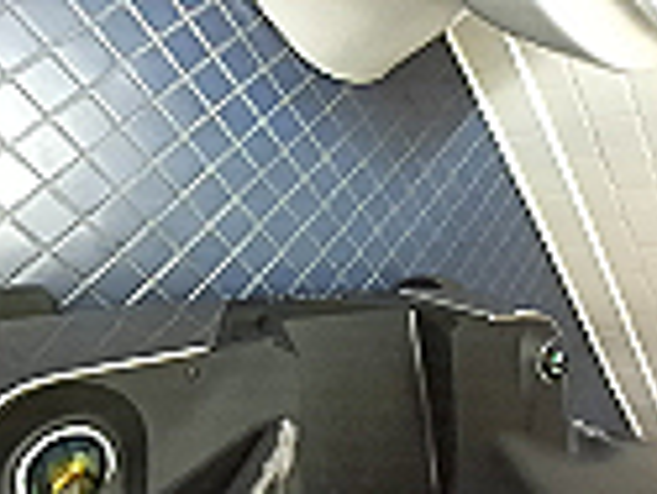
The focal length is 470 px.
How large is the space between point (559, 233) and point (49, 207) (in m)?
0.98

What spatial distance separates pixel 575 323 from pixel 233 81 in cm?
101.7

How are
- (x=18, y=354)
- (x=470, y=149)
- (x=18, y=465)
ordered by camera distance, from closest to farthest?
(x=18, y=465), (x=18, y=354), (x=470, y=149)

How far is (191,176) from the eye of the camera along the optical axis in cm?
61.7

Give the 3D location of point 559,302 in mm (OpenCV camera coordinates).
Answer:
(569, 136, 1137)

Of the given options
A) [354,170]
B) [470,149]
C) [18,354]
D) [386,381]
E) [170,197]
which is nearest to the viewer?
[18,354]

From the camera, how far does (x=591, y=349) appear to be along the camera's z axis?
4.017ft

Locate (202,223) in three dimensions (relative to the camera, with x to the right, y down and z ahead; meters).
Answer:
(-0.165, -0.031, 0.625)

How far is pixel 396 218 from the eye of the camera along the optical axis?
0.82 meters

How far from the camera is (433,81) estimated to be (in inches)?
34.15

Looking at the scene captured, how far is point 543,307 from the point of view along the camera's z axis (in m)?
1.10

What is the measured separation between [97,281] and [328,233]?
33.2 centimetres

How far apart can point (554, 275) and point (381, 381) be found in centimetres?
79.8

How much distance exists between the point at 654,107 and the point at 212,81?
2.314 feet

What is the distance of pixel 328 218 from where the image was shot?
0.74 m

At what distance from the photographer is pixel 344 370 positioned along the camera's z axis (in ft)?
1.54

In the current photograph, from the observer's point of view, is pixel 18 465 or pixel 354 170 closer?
pixel 18 465

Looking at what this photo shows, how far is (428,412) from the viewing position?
51.3 centimetres

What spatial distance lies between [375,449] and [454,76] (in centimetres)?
71.1

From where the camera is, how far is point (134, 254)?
0.58 metres

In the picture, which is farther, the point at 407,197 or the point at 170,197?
the point at 407,197

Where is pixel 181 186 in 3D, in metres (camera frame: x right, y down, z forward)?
(-0.187, -0.077, 0.609)
